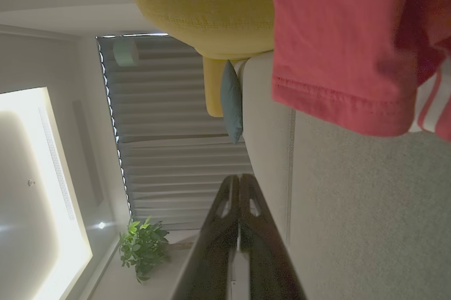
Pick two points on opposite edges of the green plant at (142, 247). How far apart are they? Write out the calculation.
Real size ≈ 76.1 cm
Edges: (122, 266), (162, 229)
Size in pixels = √((162 - 122)² + (266 - 229)²) = 54 px
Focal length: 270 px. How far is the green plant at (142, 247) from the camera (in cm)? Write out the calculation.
Depth = focal length × real size / size in pixels = 270 × 76.1 / 54 = 380.5 cm
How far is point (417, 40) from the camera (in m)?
0.097
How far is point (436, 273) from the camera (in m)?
0.149
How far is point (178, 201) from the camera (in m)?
4.397
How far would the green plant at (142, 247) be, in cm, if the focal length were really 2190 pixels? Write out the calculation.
Depth = focal length × real size / size in pixels = 2190 × 76.1 / 54 = 3086.3 cm
